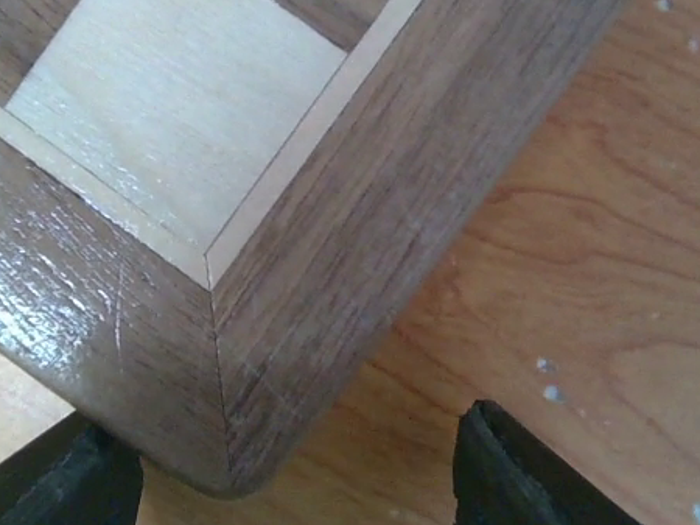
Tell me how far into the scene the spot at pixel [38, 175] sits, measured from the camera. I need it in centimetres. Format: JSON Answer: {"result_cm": 7.1}
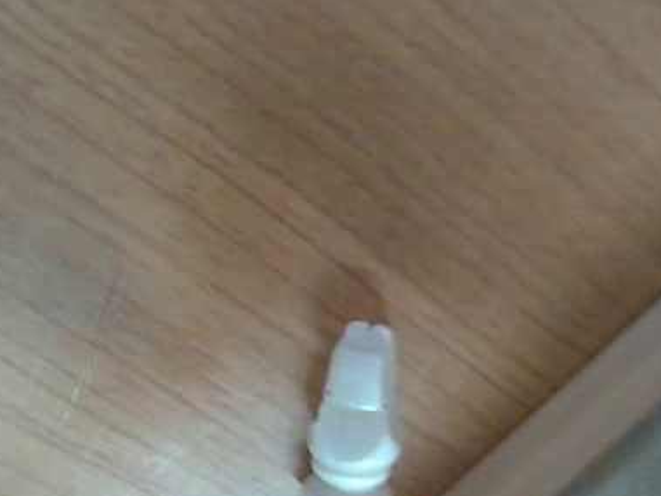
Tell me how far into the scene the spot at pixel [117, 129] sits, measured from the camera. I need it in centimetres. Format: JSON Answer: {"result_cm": 11.4}
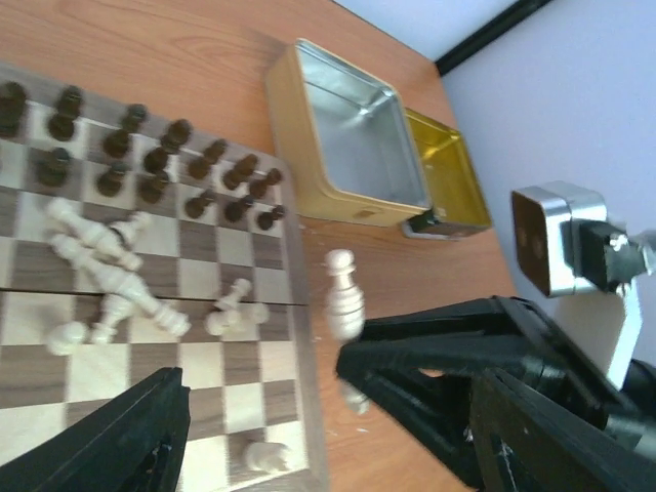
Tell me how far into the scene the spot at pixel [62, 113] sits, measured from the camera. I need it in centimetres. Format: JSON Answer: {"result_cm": 23.2}
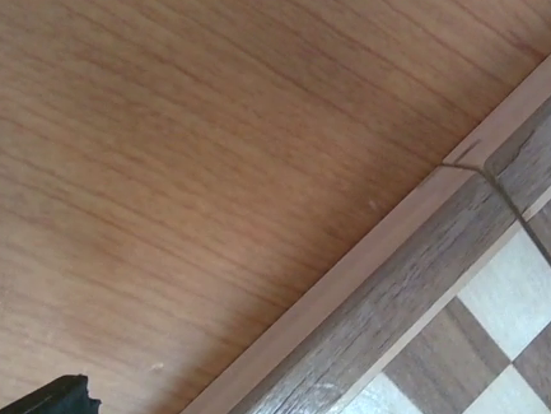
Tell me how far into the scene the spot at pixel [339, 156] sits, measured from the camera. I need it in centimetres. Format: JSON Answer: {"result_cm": 14.9}
